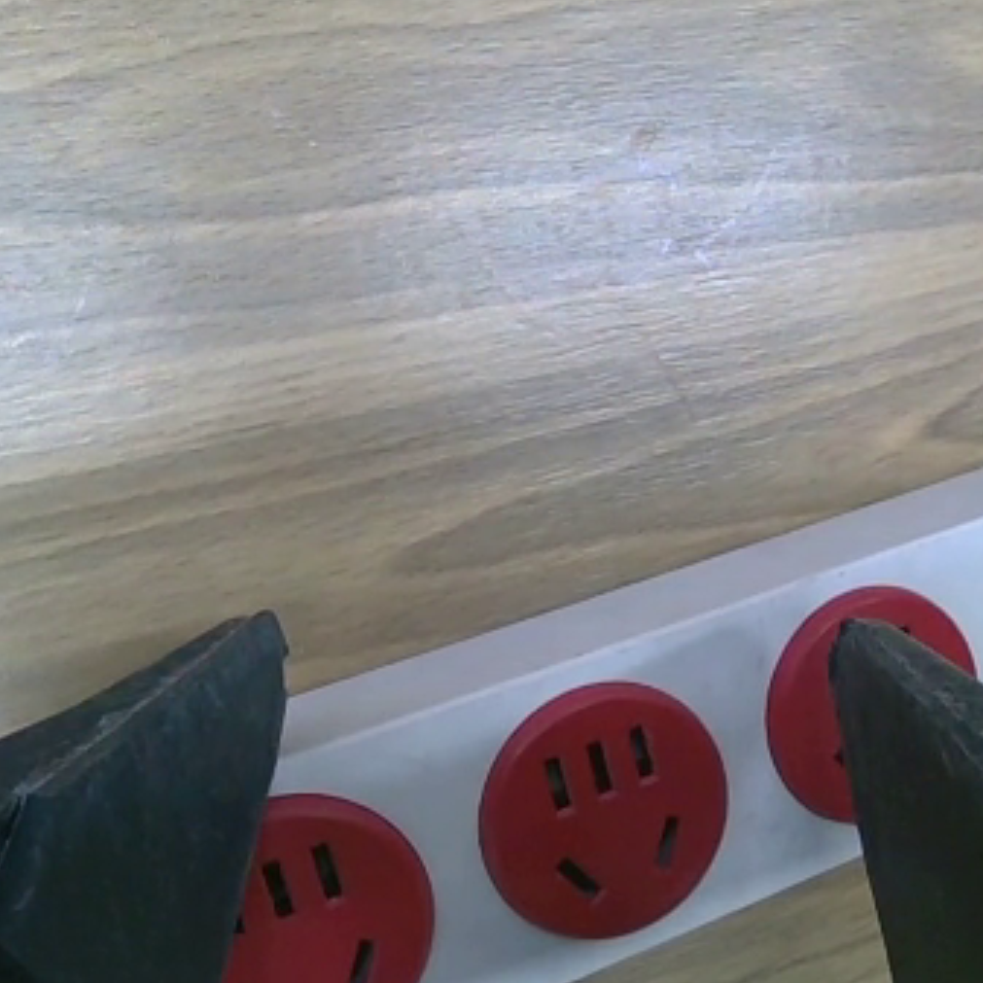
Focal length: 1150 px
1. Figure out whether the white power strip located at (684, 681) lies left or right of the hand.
right
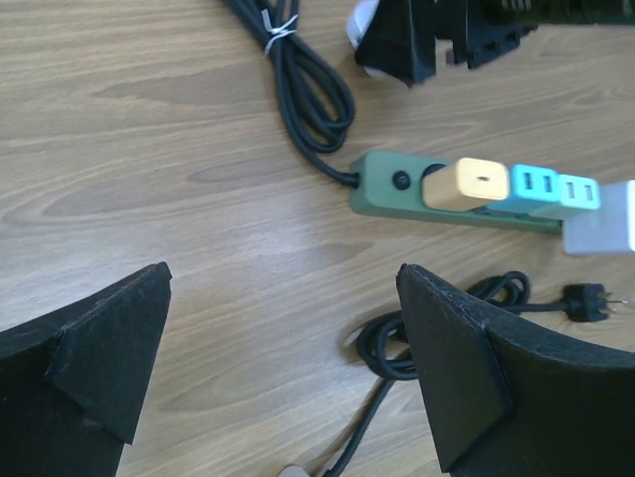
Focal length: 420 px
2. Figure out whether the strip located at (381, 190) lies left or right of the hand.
right
